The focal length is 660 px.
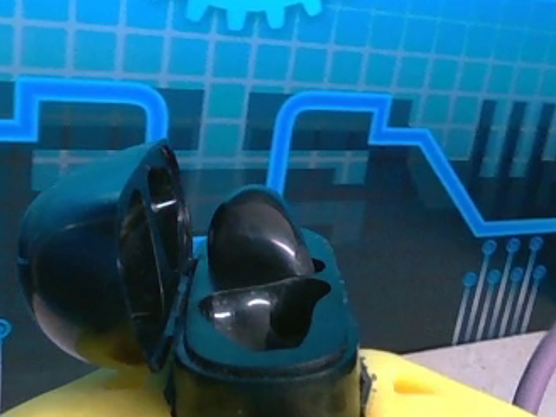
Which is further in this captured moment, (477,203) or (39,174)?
(477,203)

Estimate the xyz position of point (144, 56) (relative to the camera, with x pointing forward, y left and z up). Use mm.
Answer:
(508, 105, 120)

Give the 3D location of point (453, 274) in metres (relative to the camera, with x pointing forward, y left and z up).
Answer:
(0.753, -0.197, -0.073)

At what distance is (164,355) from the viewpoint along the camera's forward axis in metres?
0.08

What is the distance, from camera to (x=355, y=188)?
64.7cm

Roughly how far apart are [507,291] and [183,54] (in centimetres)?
50.3

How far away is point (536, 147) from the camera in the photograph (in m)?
0.74

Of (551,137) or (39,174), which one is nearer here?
(39,174)

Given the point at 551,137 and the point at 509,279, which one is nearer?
the point at 551,137

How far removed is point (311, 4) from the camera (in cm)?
55.3

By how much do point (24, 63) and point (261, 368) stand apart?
0.46 meters

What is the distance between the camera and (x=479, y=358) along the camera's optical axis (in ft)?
2.55

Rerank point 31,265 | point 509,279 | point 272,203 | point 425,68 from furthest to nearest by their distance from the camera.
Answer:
1. point 509,279
2. point 425,68
3. point 272,203
4. point 31,265

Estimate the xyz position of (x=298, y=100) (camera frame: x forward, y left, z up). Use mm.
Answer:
(583, -18, 97)

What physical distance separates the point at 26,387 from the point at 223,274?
551 millimetres

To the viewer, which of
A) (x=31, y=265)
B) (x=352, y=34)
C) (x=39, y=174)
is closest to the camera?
(x=31, y=265)

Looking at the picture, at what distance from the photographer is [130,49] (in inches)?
19.76

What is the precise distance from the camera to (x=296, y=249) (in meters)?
0.09

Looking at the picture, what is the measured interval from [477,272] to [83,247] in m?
0.75

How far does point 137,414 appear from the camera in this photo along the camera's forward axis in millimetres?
76

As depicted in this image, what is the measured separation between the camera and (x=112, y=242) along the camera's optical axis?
67 millimetres

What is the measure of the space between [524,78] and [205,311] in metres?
0.69

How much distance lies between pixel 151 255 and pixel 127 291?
0.01m
